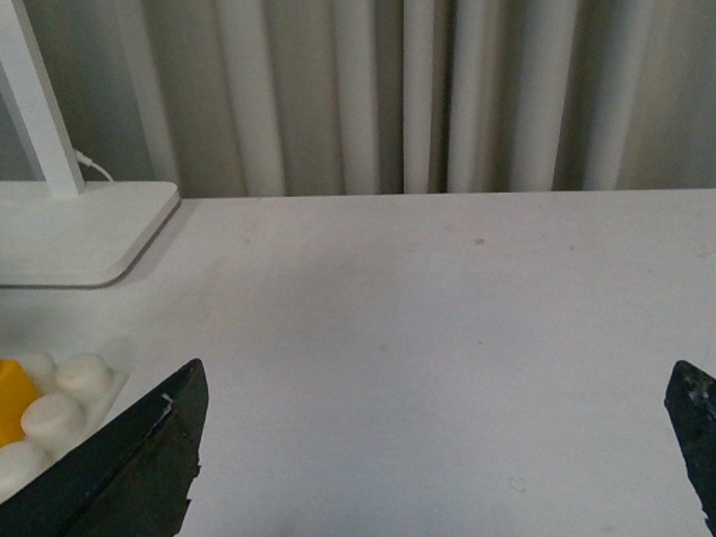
distance camera point <356, 444>
Roughly is fine.
=> 30 centimeters
Along the viewing direction, how far away is point <293, 212>? Roughly is fine.
=> 53 centimeters
Relative to the camera, is point <370, 357> farther off than point <602, 59>? Return a boolean.
=> False
Is point <293, 433> farther from the camera than point <37, 131>, or is it the other way around?
=> Point <37, 131>
Find the distance between point <324, 99> and point <356, 444>. Roughly is fine.
=> 36 centimeters
